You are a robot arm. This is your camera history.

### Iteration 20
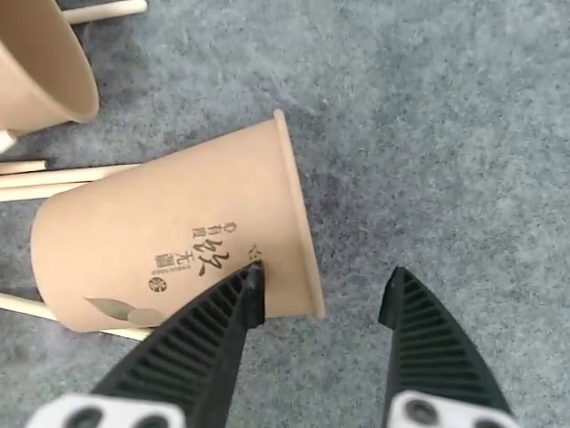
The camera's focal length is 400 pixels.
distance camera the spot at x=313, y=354 About 17.5 centimetres.
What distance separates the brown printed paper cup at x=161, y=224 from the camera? Depth: 13.2 centimetres.
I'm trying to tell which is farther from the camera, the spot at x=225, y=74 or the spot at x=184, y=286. The spot at x=225, y=74 is the farther one.
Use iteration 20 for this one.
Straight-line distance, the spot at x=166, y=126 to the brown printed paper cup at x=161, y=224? roughly 6.2 centimetres

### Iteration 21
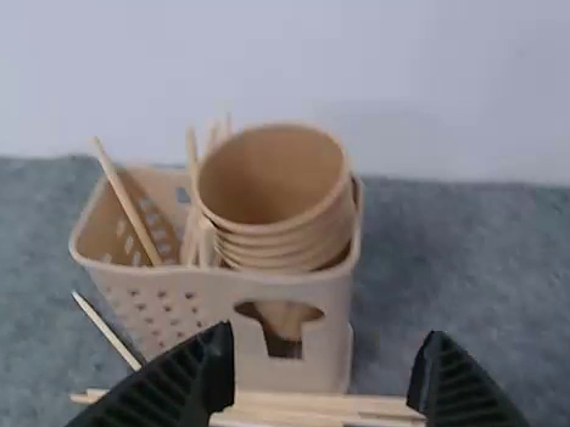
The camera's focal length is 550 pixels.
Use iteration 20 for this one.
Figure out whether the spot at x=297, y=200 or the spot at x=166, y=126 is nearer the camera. Looks like the spot at x=297, y=200.
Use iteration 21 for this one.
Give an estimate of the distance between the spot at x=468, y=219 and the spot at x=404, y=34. Around 15.3 centimetres.
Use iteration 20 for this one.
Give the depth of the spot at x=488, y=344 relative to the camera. The spot at x=488, y=344 sits about 18.0 centimetres away.
